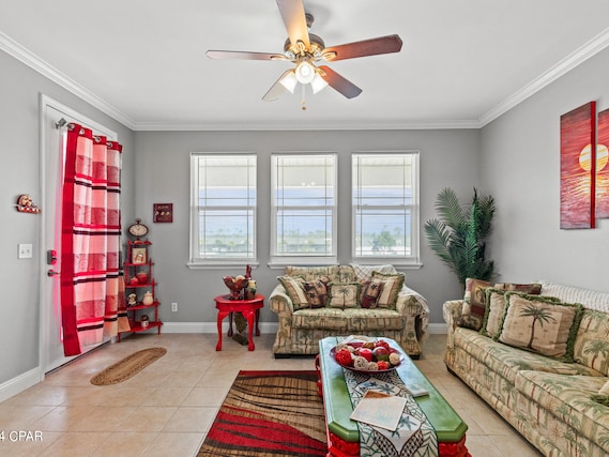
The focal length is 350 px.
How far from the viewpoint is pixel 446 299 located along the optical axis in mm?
4496

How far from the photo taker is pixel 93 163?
3.68 m

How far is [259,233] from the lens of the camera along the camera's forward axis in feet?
15.1

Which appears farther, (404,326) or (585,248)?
(404,326)

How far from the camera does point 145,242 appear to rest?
4463mm

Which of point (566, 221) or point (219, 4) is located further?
point (566, 221)

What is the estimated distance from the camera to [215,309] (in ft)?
15.0

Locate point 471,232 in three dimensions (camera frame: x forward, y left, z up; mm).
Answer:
(4011, -1900, -49)

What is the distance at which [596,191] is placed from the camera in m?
2.66

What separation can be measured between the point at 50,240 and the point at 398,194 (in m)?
3.81

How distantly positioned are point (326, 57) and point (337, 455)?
2.20 meters

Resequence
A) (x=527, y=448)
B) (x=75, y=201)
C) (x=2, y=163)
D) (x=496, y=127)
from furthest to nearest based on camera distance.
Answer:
(x=496, y=127) > (x=75, y=201) > (x=2, y=163) > (x=527, y=448)

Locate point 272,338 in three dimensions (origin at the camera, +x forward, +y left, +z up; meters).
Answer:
(4.28, 0.39, -1.33)

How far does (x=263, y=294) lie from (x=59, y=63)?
3.15 metres

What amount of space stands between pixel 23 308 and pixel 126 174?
2.06 m

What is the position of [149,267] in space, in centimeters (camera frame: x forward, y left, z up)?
(461, 201, -50)

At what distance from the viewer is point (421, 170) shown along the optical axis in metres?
4.56

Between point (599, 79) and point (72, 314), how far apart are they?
479 centimetres

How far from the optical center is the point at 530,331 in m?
2.48

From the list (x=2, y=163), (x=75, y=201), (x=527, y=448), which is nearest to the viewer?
(x=527, y=448)

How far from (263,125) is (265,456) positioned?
368 centimetres

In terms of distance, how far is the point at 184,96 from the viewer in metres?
3.72

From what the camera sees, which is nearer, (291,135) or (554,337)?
(554,337)
